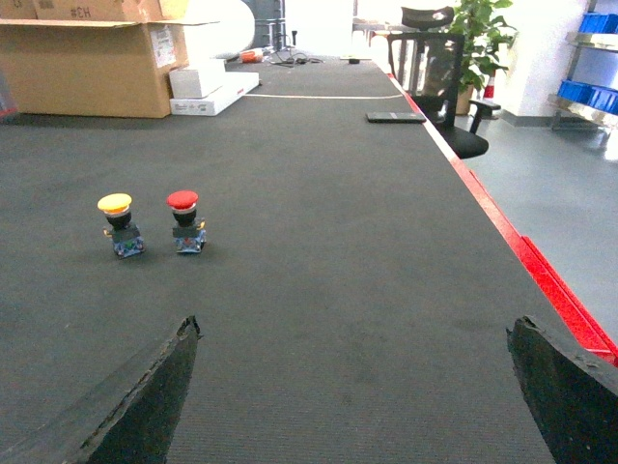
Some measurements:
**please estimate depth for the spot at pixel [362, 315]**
0.422 m

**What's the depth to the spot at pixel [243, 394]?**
0.335 m

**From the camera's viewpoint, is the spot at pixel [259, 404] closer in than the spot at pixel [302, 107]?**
Yes

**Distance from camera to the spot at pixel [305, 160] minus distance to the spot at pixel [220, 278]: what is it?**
0.373 m

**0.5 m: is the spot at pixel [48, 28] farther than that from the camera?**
Yes

